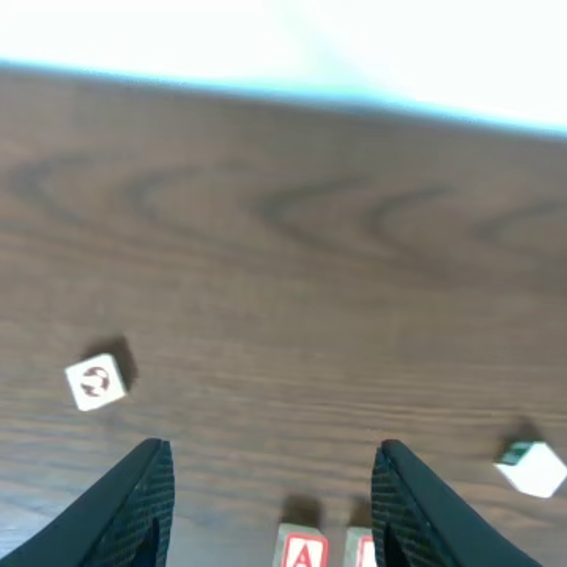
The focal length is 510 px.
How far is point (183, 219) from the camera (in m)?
0.42
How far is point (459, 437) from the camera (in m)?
0.42
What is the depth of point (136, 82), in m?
0.45
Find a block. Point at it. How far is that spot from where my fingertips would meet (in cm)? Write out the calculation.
Where the fingertips would meet: pixel (263, 465), depth ≈ 9.5 cm
Block: pixel (533, 466), depth ≈ 38.9 cm
Forward = object depth - fingertip depth = 38.9 - 9.5 = 29.4 cm
Right of the fingertips ≈ 20.3 cm
Down from the fingertips ≈ 10.6 cm
Distance = √(forward² + right² + down²) = √(29.4² + 20.3² + 10.6²) = 37.3 cm
